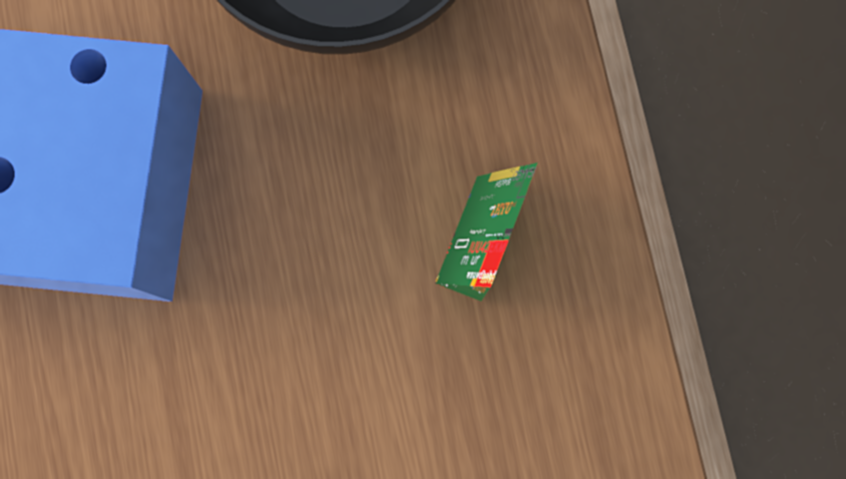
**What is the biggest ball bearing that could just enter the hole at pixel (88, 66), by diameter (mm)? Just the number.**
16

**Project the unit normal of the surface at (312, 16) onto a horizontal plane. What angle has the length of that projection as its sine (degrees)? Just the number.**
1

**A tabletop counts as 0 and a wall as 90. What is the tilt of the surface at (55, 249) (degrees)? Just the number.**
0

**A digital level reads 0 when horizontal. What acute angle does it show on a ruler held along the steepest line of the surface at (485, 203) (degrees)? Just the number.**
69

